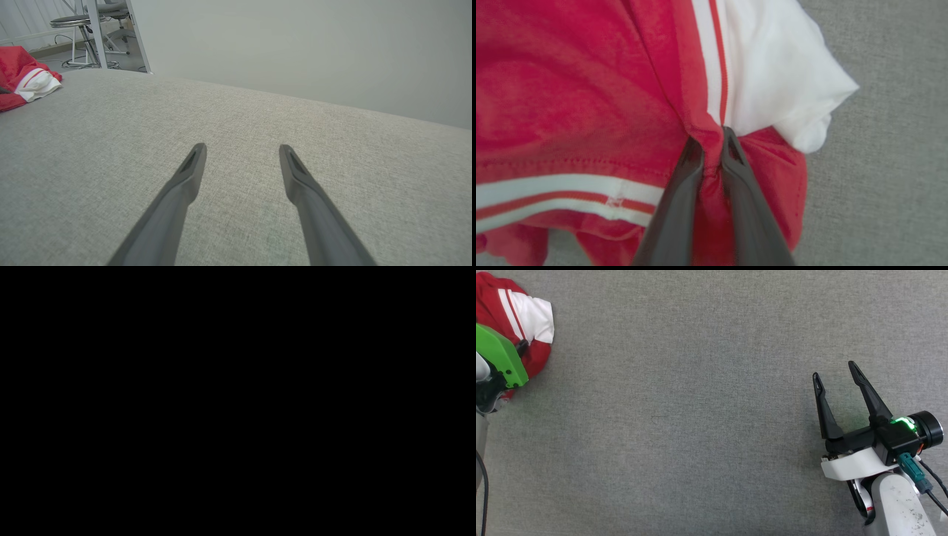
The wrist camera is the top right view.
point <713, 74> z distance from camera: 9.7 cm.
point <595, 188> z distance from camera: 10.1 cm.
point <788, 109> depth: 9.8 cm.
